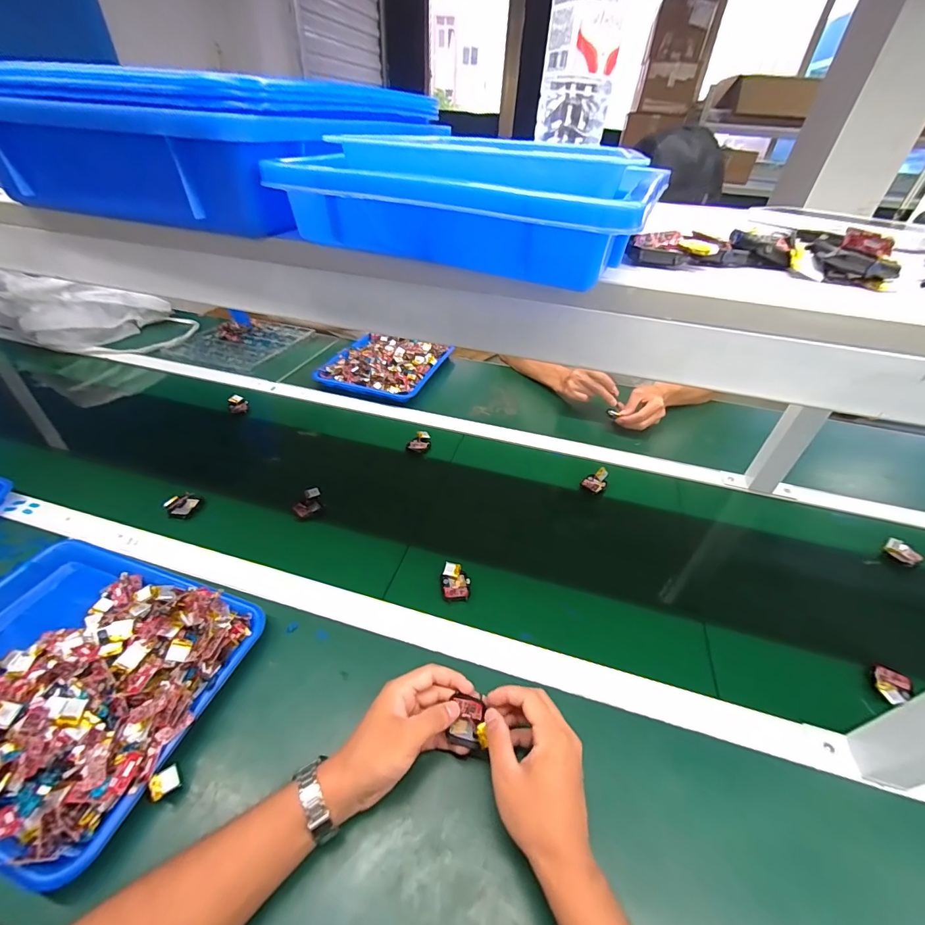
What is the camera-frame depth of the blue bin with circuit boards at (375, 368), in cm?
100.3
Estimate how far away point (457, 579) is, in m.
0.552
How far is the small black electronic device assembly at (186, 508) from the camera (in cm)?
64.3
